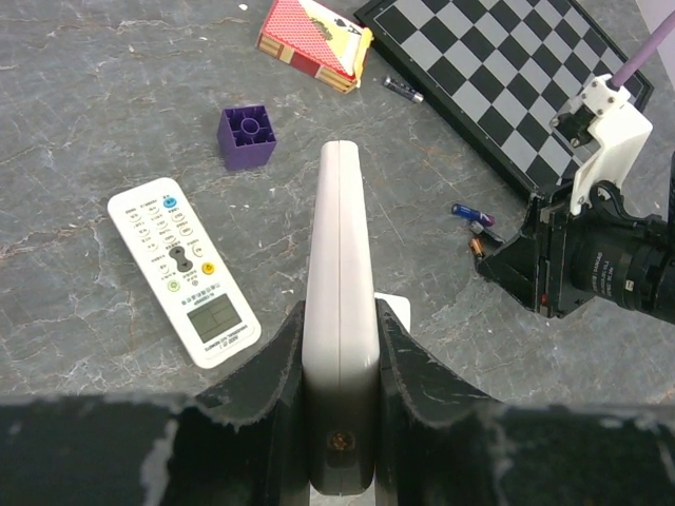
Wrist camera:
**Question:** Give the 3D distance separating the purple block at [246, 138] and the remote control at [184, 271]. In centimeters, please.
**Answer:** About 11 cm.

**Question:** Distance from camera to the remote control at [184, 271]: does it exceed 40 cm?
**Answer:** No.

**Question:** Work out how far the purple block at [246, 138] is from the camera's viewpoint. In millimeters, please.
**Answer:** About 333 mm from the camera.

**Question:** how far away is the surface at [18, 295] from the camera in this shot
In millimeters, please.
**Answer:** Around 286 mm.

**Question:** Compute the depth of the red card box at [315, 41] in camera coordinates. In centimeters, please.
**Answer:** Close to 40 cm.

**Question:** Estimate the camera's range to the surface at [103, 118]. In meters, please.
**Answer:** The surface at [103, 118] sits about 0.34 m away.

